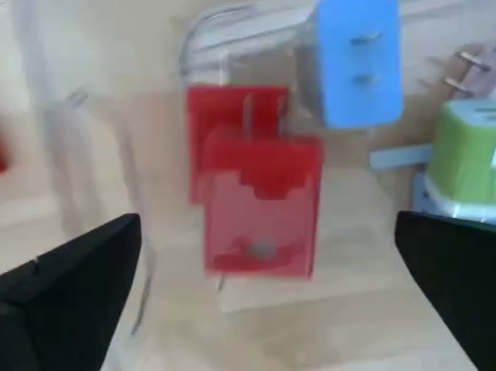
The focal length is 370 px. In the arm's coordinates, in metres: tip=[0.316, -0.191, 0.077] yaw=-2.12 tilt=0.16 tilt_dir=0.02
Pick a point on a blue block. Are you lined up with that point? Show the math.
Blue block: pixel (359, 15)
Going straight down, the gripper lands at: (274, 195)
Gap right in the image: about 0.027 m
Gap up in the image: about 0.065 m
Image right, in the arm's axes = (cos(yaw), sin(yaw)) = (cos(-2.12), sin(-2.12)) = (-0.522, -0.853)
Image up, in the arm's axes = (-sin(yaw), cos(yaw)) = (0.853, -0.522)
Move = gap right * image right + gap up * image up = 0.027 * (-0.522, -0.853) + 0.065 * (0.853, -0.522) = (0.041, -0.057) m
New position = tip + move = (0.316, -0.191) + (0.041, -0.057) = (0.357, -0.248) m
Distance to move = sqrt(0.041^2 + (-0.057)^2) = 0.070 m
Lined up (within 0.02 m)? 0.070 >= 0.02, so no
